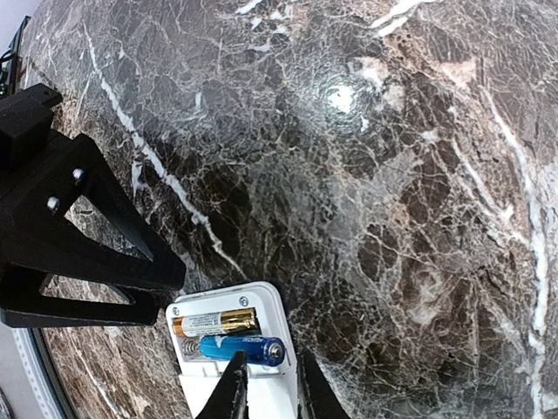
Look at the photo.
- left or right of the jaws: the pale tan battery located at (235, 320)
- left
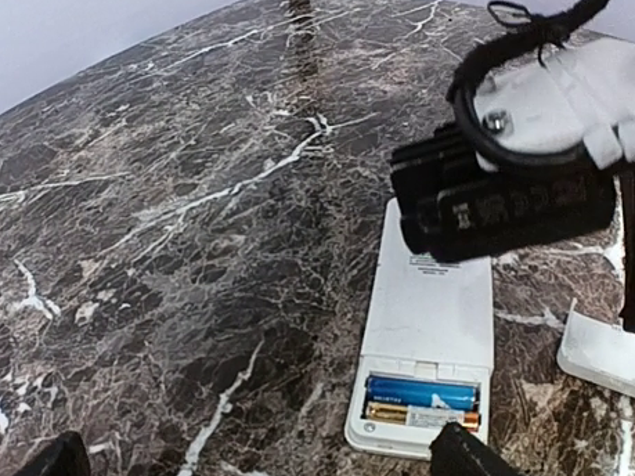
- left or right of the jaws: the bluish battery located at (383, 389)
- right
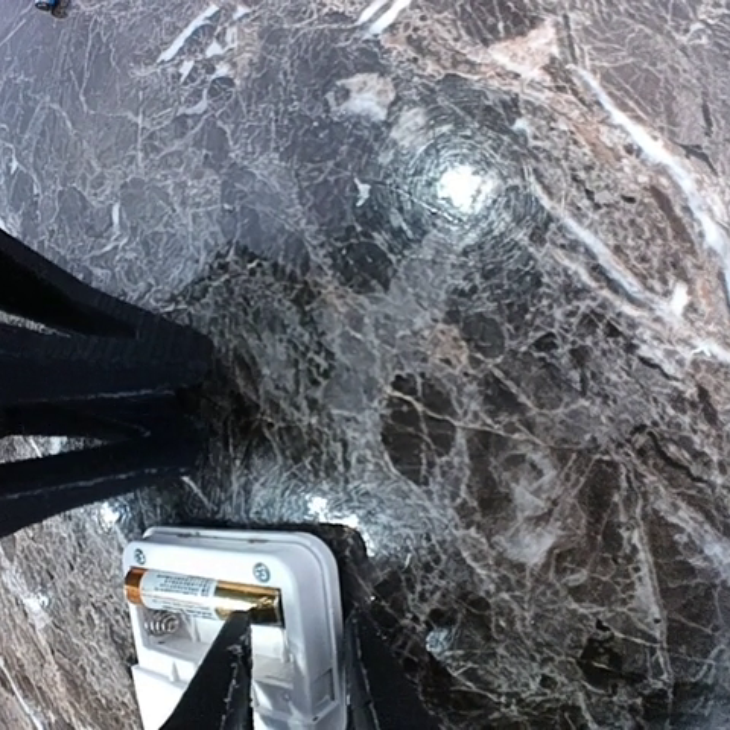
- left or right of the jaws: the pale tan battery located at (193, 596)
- left
